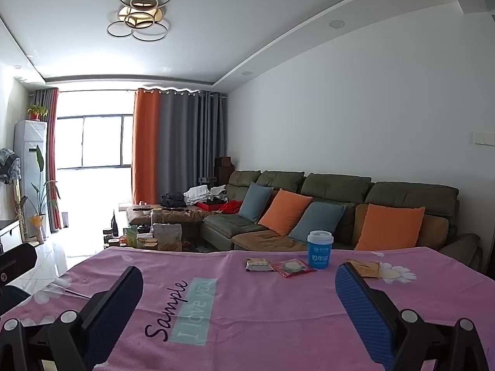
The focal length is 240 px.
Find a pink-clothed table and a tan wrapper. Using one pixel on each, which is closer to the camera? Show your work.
Pink-clothed table: at (259, 321), depth ≈ 30.5 cm
Tan wrapper: at (258, 264), depth ≈ 49.3 cm
Depths: 30.5 < 49.3
Answer: pink-clothed table
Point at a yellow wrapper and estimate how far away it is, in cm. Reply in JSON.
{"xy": [365, 267], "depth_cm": 43.9}
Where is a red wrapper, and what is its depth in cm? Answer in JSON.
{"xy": [292, 267], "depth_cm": 47.9}
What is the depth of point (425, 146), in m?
1.25
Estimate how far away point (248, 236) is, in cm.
186.3
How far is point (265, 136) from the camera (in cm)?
304.6
